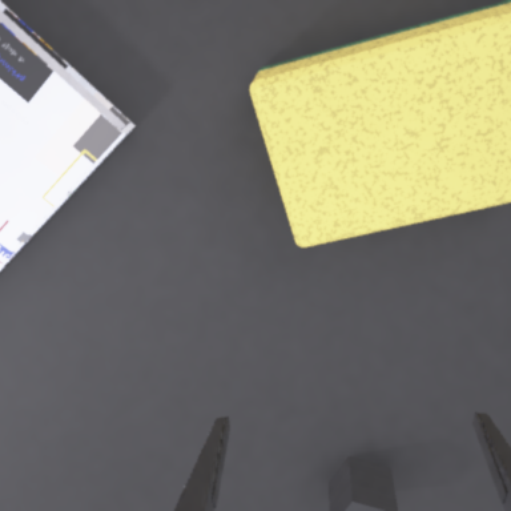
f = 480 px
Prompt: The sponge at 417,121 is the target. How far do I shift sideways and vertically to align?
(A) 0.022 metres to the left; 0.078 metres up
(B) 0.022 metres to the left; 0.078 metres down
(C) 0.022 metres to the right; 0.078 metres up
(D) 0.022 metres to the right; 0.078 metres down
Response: C

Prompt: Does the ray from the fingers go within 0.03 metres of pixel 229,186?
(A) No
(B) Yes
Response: A

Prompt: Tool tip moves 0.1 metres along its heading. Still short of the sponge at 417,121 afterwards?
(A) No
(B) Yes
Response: A

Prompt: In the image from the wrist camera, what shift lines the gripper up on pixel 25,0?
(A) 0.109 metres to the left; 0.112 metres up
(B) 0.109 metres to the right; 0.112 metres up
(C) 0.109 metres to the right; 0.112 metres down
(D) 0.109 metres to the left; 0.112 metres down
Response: A

